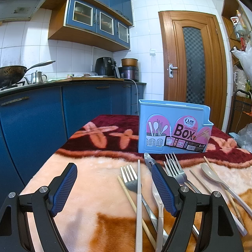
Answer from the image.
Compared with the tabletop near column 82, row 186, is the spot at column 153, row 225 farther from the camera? No.
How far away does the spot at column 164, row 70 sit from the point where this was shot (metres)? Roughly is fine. Approximately 1.38 metres.
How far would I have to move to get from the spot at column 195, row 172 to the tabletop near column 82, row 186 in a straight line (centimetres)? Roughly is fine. Estimated: 20 centimetres.
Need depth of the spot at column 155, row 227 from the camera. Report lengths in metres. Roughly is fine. 0.10 metres.
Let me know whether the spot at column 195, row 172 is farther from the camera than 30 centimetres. No.
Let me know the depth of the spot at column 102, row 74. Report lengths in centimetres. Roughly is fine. 119 centimetres or so.
